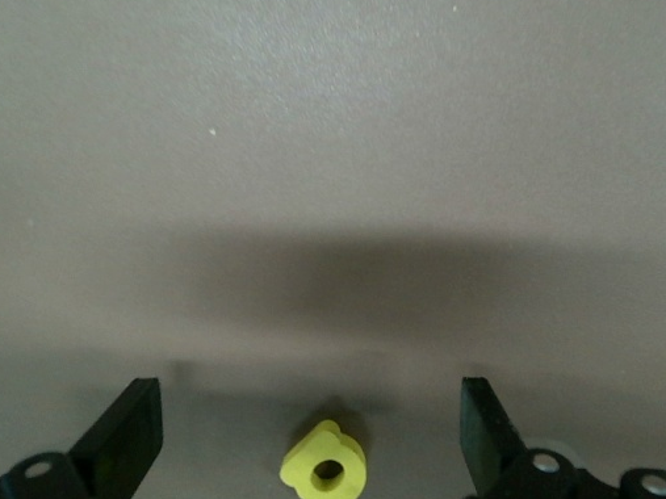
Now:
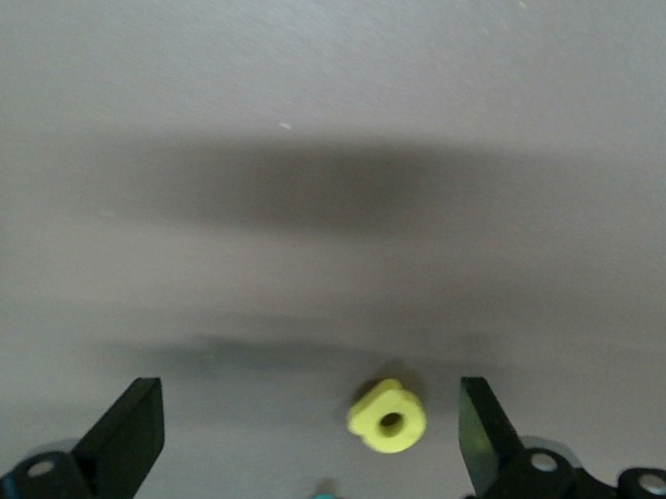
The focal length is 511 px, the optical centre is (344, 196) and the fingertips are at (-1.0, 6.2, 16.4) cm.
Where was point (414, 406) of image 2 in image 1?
[354, 454]
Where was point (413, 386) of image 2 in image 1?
[354, 431]
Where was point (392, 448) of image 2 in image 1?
out of view
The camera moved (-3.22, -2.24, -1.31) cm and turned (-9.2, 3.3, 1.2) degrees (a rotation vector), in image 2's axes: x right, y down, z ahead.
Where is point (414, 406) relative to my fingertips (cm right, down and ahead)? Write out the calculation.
In image 1: (354, 454)
Lens distortion: small
Corrected for the turn = (354, 454) rotated by (9.2, -3.3, -1.2) degrees = (329, 358)
Shift in x = 329 - 414 = -85 px
Pixels from centre = 329 - 344 = -15 px
Depth = (focal length · move right - pixels from centre · move ahead) / shift = (511 · (-3.22) - (-15) · (-1.31)) / (-85) = (-1645.42 - 19.65) / (-85) = -1665.07 / (-85) = 19.6 cm
Right of the camera = (x - centre x) · depth / focal length = (414 - 344) · 19.6 / 511 = 2.7 cm
Down from the camera = (y - centre y) · depth / focal length = (406 - 196) · 19.6 / 511 = 8.1 cm
Offset = (right, down, depth) - fingertips = (2.7, 8.1, 19.6) - (-1.0, 6.2, 16.4) = (3.7, 1.9, 3.2) cm
If I closed now, would that point be between the fingertips? no
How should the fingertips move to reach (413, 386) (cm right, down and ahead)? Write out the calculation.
In image 1: (354, 431)
Lens distortion: small
Corrected for the turn = (354, 431) rotated by (9.2, -3.3, -1.2) degrees = (329, 338)
Shift in x = 329 - 413 = -84 px
Pixels from centre = 329 - 344 = -15 px
Depth = (focal length · move right - pixels from centre · move ahead) / shift = (511 · (-3.22) - (-15) · (-1.31)) / (-84) = (-1645.42 - 19.65) / (-84) = -1665.07 / (-84) = 19.8 cm
Right of the camera = (x - centre x) · depth / focal length = (413 - 344) · 19.8 / 511 = 2.7 cm
Down from the camera = (y - centre y) · depth / focal length = (386 - 196) · 19.8 / 511 = 7.4 cm
Offset = (right, down, depth) - fingertips = (2.7, 7.4, 19.8) - (-1.0, 6.2, 16.4) = (3.7, 1.2, 3.4) cm
If I closed now, would that point be between the fingertips? no
